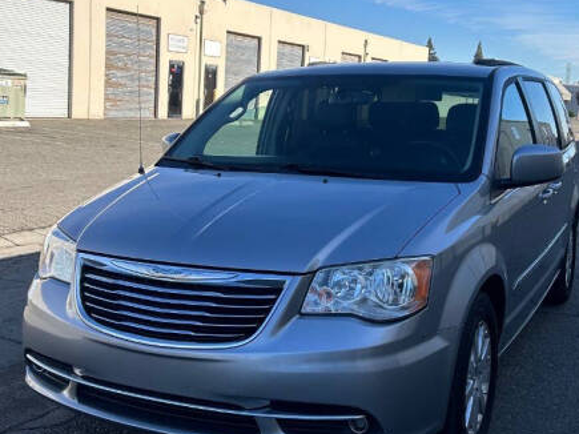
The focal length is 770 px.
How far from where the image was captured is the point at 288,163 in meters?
3.85

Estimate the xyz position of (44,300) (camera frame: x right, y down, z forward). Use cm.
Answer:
(-101, 34, 320)

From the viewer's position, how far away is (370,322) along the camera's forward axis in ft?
8.99

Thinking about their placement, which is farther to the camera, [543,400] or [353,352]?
[543,400]

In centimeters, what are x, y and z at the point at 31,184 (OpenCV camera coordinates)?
(-373, -48, 1125)

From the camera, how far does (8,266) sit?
6798 millimetres

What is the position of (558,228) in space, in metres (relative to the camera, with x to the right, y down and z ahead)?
(1.83, 0.08, 5.22)

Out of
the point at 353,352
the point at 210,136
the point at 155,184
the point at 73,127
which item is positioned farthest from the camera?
the point at 73,127

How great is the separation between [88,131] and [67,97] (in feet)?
18.8

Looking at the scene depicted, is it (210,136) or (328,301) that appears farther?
(210,136)

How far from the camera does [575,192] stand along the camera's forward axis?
6132 millimetres

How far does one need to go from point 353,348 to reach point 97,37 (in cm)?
2778

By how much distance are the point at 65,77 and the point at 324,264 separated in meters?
26.8

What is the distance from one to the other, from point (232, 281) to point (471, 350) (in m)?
1.10

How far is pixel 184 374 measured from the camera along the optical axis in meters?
2.74

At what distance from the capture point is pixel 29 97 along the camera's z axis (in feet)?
86.8

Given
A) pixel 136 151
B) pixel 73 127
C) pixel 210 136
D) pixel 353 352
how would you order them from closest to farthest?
1. pixel 353 352
2. pixel 210 136
3. pixel 136 151
4. pixel 73 127

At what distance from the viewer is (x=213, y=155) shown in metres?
4.20

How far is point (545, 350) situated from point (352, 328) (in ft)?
8.61

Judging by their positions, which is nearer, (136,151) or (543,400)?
(543,400)

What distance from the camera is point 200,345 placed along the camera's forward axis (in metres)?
2.74

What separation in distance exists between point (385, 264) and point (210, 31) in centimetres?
3296

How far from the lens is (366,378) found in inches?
105
